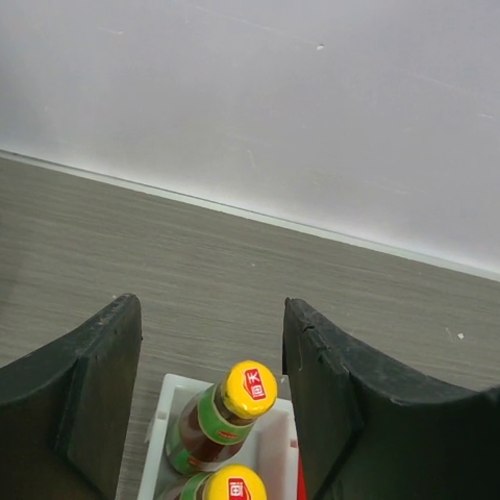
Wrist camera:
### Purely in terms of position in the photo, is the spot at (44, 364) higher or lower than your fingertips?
lower

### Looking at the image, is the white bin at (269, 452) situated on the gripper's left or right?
right

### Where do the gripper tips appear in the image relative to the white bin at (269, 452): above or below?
above

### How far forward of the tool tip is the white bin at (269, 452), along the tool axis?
about 3.7 cm

